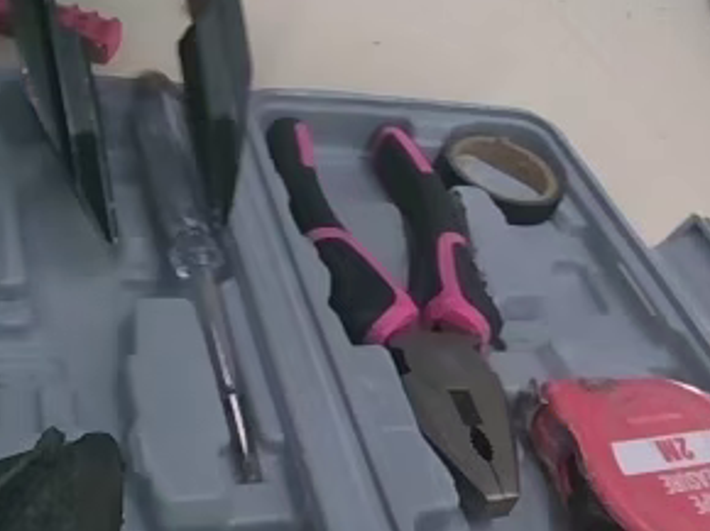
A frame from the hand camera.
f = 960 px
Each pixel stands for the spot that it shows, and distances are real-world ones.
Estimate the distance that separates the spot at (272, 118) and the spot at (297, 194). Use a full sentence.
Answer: The direct distance between the spot at (272, 118) and the spot at (297, 194) works out to 3.9 centimeters.
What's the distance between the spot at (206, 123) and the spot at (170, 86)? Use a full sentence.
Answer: In the real scene, the spot at (206, 123) and the spot at (170, 86) are separated by 6.1 centimeters, point to point.
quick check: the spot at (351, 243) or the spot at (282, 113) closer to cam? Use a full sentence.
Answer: Comparing the spot at (351, 243) and the spot at (282, 113), the smaller distance from the camera belongs to the spot at (351, 243).
